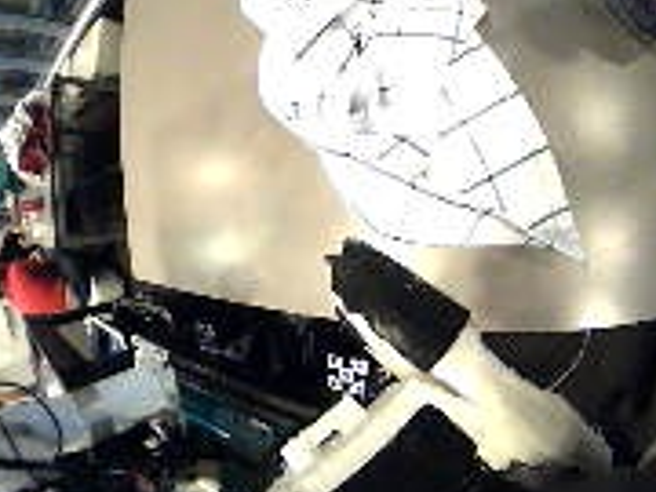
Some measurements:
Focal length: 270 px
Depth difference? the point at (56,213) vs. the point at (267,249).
Just about 20.2 in.

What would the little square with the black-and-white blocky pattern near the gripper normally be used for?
being read or tracked by a camera

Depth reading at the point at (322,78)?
Roughly 9.1 in from the viewpoint.

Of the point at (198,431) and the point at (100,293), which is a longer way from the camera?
The point at (100,293) sits farther back.

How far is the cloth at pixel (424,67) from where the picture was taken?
Depth: 8.3 in.

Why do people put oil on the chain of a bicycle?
Oil reduces friction and helps keep the chain from wearing out and rusting.

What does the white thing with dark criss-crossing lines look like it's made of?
thin fabric

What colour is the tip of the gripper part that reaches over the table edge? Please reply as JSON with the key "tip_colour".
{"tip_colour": "black"}

